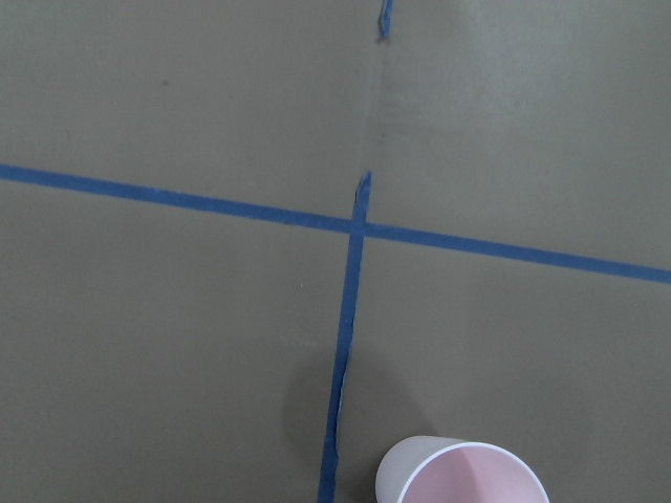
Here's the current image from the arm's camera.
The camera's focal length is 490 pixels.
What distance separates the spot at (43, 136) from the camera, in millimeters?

about 311 mm

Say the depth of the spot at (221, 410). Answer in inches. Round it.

about 11 in

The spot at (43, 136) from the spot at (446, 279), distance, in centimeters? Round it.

about 28 cm

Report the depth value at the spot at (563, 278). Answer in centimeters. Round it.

about 34 cm

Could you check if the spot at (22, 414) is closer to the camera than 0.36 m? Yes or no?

yes

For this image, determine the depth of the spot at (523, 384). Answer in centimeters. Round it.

about 32 cm

